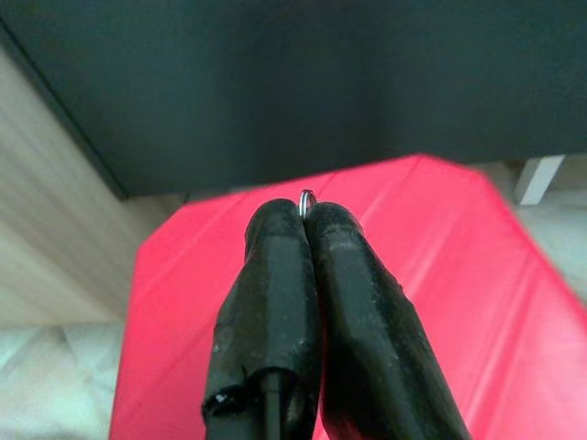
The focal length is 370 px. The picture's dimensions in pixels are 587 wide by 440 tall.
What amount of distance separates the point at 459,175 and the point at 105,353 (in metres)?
0.726

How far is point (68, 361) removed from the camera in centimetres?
71.8

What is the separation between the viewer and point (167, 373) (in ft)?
0.691

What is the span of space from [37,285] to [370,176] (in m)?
0.531

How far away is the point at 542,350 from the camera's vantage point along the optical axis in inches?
6.91

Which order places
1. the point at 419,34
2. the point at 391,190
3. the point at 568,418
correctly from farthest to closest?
1. the point at 419,34
2. the point at 391,190
3. the point at 568,418

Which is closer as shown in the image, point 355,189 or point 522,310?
point 522,310

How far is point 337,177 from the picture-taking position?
0.907ft

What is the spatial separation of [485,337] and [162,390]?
17.3 cm

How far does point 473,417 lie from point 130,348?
0.190m

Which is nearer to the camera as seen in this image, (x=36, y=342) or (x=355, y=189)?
(x=355, y=189)

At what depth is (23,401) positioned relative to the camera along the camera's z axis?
681 millimetres

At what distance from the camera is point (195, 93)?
18.72 inches

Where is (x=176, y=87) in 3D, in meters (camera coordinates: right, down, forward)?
(-0.144, -0.161, 0.470)

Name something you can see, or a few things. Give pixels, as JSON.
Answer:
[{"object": "key ring", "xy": [306, 195]}]

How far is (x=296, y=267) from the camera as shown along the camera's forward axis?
0.063 metres

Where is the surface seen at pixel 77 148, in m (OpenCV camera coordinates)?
(-0.309, -0.096, 0.538)

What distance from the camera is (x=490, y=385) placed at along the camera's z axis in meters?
0.168
